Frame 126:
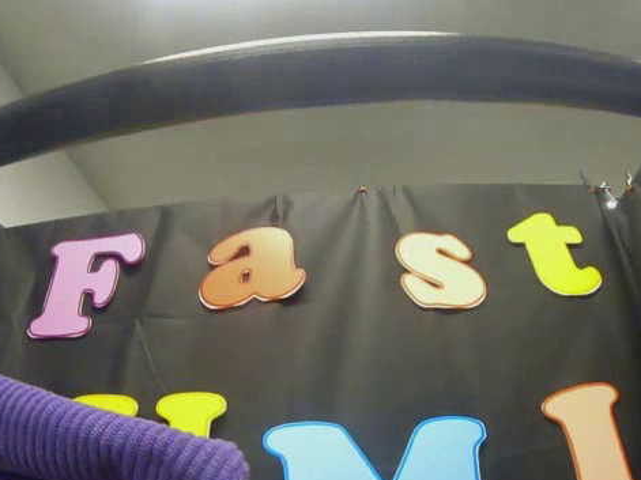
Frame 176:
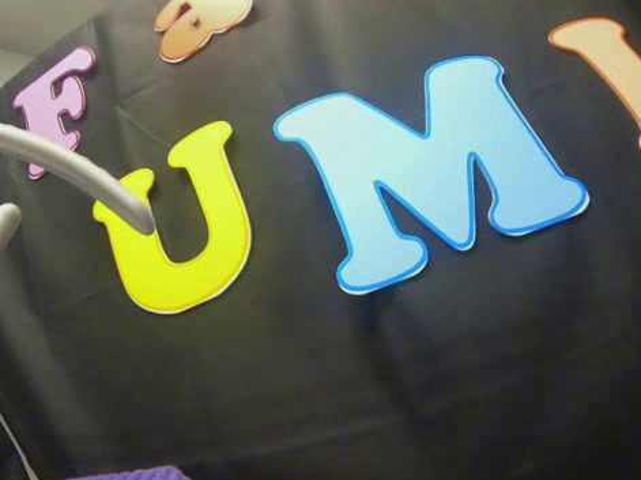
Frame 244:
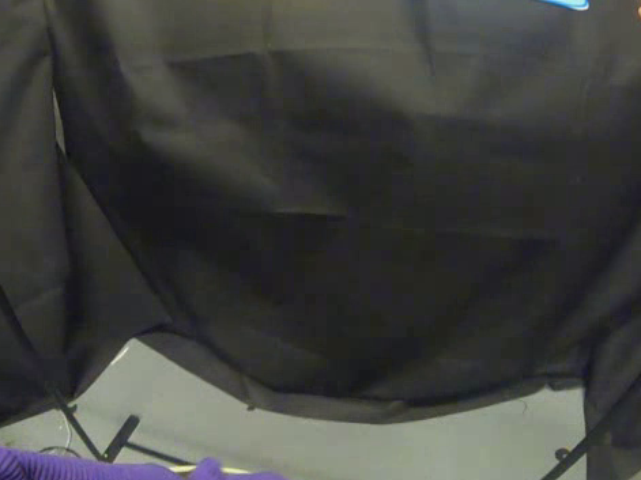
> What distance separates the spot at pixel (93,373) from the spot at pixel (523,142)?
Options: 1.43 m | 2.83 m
1.43 m
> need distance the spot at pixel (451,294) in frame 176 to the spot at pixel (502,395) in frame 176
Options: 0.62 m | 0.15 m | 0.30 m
0.15 m
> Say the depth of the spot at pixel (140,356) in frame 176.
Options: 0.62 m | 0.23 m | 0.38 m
0.62 m
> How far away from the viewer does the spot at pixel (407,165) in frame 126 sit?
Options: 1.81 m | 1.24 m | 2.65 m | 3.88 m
2.65 m
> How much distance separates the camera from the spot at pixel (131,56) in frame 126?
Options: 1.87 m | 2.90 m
1.87 m
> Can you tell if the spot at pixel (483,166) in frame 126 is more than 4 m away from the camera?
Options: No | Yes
No
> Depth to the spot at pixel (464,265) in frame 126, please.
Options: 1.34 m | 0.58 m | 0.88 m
0.88 m
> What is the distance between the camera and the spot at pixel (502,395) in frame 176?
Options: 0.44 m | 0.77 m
0.44 m
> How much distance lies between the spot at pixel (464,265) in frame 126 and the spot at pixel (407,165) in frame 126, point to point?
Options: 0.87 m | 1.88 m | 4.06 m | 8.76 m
1.88 m
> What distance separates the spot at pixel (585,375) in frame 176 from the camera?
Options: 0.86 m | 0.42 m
0.42 m
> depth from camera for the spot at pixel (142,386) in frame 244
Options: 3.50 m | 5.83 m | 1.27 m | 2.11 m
1.27 m
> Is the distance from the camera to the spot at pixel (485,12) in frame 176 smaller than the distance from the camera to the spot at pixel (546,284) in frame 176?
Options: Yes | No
No
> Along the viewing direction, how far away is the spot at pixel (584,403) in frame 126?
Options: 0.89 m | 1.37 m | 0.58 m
0.58 m
